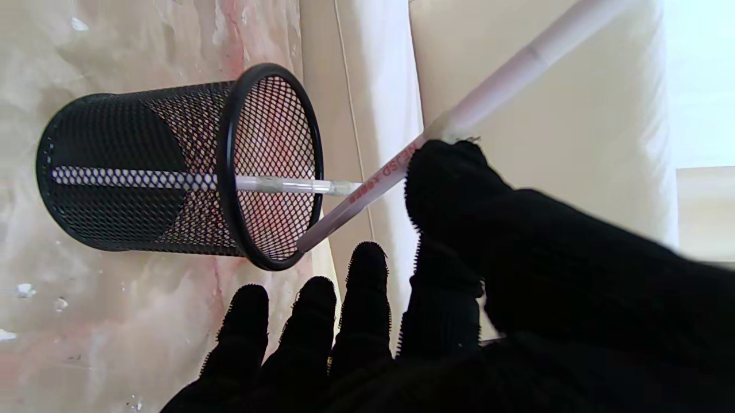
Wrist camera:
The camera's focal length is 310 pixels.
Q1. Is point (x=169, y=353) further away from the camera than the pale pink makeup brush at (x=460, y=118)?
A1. Yep.

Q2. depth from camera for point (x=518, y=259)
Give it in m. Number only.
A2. 0.061

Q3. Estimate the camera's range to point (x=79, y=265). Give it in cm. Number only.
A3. 15.0

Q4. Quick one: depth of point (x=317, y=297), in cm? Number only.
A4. 13.3

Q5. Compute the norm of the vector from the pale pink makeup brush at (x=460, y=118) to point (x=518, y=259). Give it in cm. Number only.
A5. 5.1

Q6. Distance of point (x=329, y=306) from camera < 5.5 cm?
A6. Nope.

